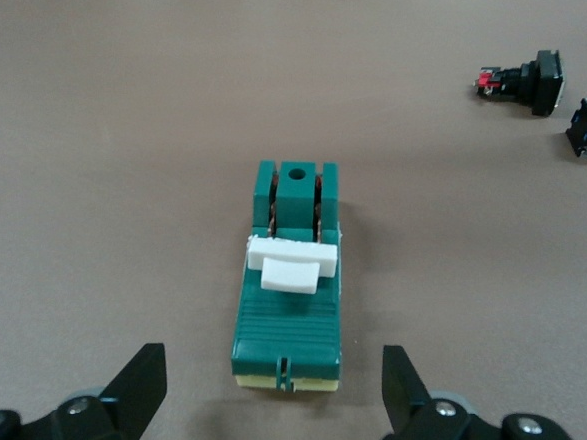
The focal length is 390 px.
Depth of the switch near (x=288, y=282) from the viewer? Answer: 153 mm.
Say which is nearer to the lens: the surface at (x=164, y=293) or the surface at (x=472, y=49). Answer: The surface at (x=164, y=293).
Find the distance between the surface at (x=584, y=117) and the switch near (x=288, y=282). Answer: 260 mm.
Roughly how much farther back than the surface at (x=157, y=385) is the surface at (x=123, y=141)? Answer: 150 mm.
What is the distance between the surface at (x=123, y=141) and the surface at (x=472, y=49), measured point to point? Answer: 348 mm.
